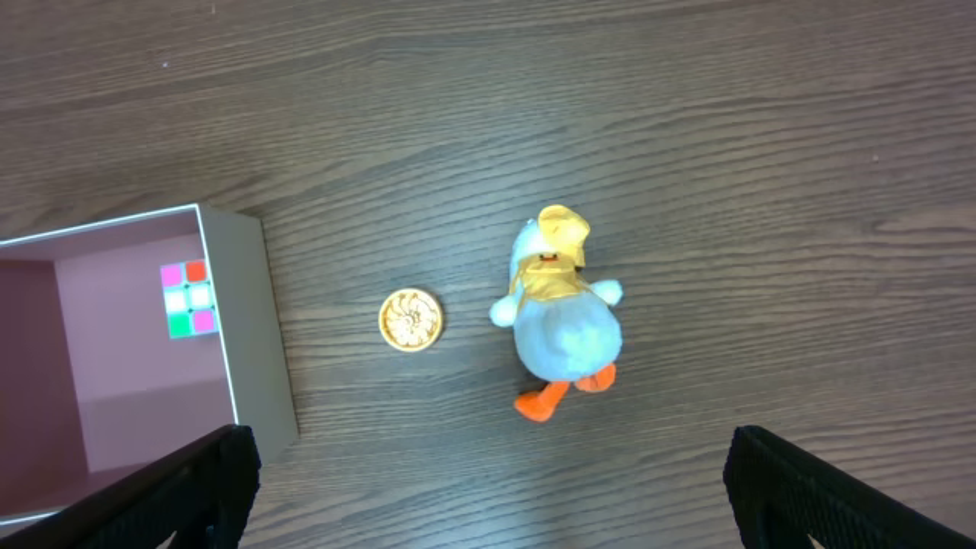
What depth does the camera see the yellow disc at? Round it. 0.40 metres
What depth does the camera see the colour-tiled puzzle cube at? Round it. 0.37 metres
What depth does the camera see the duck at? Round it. 0.35 metres
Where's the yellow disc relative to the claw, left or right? left
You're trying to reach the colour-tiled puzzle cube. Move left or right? left
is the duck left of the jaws no
